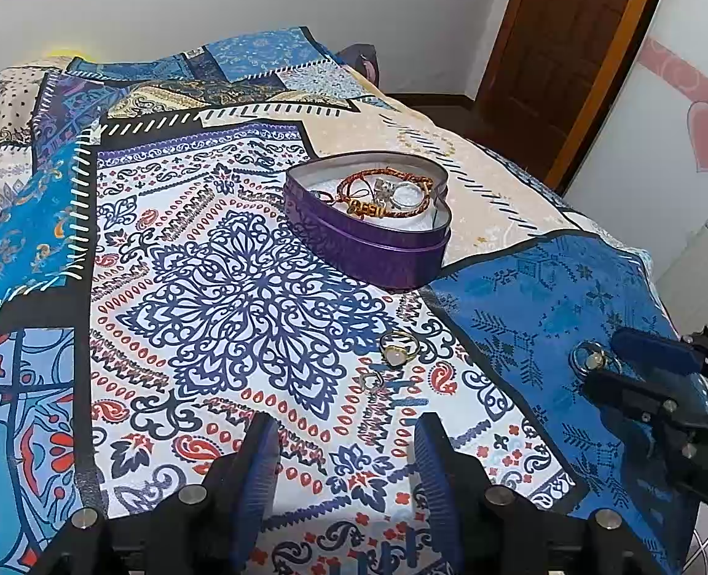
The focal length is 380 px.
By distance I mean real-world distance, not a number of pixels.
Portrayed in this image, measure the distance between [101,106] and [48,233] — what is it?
240mm

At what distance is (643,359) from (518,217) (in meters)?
0.132

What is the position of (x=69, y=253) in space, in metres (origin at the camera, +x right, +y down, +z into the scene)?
(-0.166, -0.025, 0.175)

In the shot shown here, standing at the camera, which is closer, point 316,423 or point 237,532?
point 237,532

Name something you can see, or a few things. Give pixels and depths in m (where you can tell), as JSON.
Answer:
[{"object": "bedspread", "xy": [236, 313], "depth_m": 0.168}, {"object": "wooden door", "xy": [568, 24]}, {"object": "purple heart-shaped tin", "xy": [369, 240], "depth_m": 0.180}]

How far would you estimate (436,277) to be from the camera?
20.2 cm

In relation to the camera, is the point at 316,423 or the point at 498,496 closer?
the point at 498,496

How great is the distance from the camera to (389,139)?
1.040 ft

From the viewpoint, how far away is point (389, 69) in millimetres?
1647

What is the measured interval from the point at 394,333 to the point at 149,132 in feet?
0.787

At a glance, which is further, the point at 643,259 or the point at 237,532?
the point at 643,259

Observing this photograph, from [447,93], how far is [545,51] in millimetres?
664

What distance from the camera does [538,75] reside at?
5.020ft

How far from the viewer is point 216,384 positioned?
136 millimetres

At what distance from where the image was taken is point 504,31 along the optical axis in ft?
5.178

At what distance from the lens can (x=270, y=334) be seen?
0.535ft

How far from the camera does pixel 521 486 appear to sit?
0.397 ft

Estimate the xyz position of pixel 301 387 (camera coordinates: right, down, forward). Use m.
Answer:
(-0.021, 0.040, 0.148)
